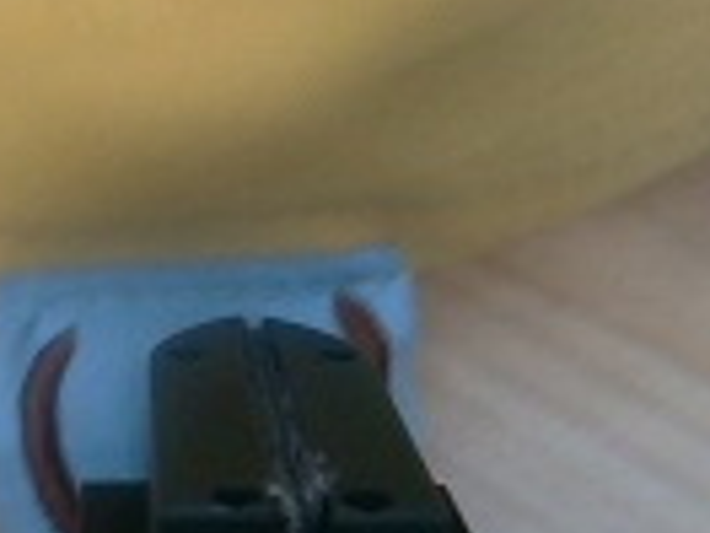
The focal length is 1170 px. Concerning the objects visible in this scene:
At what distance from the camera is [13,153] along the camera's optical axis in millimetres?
109

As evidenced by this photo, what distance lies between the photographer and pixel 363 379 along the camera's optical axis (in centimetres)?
9.4

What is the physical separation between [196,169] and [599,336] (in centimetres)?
5.4

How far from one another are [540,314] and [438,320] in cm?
1.3

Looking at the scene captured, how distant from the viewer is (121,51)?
106 mm

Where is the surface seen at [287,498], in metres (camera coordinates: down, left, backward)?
(0.015, 0.005, -0.078)

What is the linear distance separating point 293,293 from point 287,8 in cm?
2.6

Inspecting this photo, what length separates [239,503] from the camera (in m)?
0.077

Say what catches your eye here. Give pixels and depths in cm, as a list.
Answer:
- yellow brim [72,24]: 10.5 cm

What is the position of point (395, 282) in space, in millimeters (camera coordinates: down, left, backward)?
(2, -4, -131)

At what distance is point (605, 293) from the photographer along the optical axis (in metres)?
0.145

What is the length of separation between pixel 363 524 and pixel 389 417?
0.047ft

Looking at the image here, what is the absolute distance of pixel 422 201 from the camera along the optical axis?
0.111 metres

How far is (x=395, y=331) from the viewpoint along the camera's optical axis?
12.2 cm

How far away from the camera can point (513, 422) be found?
0.436 ft
